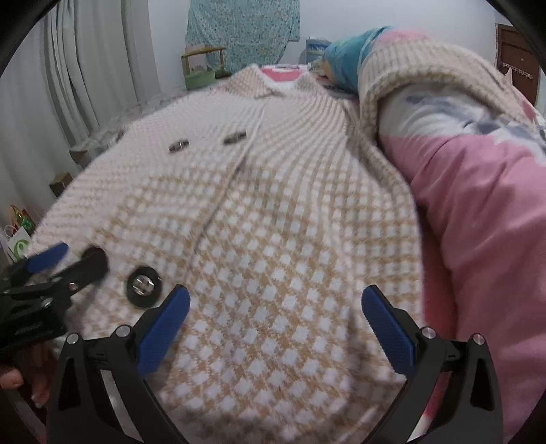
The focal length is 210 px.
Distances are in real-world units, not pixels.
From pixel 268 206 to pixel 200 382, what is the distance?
132 millimetres

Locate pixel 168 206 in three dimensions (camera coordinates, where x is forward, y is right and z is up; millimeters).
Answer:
(166, -90, 19)

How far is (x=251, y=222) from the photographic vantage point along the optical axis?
157 mm

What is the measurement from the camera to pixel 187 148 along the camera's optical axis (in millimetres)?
227

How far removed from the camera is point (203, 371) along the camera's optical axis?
9.5 cm

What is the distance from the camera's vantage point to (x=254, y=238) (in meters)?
0.148

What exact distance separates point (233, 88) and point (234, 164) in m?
0.362

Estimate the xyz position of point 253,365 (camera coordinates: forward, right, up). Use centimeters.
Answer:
(9.7, -1.0, -7.4)

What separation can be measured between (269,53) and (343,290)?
2.408 metres

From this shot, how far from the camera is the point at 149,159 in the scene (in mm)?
228

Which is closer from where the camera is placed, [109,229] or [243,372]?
[243,372]

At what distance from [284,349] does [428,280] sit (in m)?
0.115

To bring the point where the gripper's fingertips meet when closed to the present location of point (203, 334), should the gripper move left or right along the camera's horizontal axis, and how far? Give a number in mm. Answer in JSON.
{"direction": "left", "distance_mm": 41}

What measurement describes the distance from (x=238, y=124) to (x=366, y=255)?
0.234m

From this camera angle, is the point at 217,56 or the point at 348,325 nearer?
the point at 348,325

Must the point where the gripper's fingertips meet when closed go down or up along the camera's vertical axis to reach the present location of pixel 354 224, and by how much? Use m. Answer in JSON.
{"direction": "up", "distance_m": 0.038}

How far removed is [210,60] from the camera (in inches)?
64.04

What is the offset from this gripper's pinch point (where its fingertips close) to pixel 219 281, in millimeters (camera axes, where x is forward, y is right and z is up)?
(3, -35, 0)

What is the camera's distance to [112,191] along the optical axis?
19.3 centimetres

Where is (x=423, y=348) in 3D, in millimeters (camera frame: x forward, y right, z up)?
(55, 58, -46)

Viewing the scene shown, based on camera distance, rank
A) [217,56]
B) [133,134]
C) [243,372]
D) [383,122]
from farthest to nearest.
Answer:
[217,56] → [133,134] → [383,122] → [243,372]

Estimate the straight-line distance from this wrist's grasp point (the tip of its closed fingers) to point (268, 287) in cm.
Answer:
0.7

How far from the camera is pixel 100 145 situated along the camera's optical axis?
17.41 inches

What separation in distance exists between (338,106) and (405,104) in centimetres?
20.4

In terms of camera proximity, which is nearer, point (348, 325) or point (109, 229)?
point (348, 325)

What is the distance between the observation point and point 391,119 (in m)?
0.188

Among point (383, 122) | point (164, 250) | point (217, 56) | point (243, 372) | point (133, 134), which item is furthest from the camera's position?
point (217, 56)
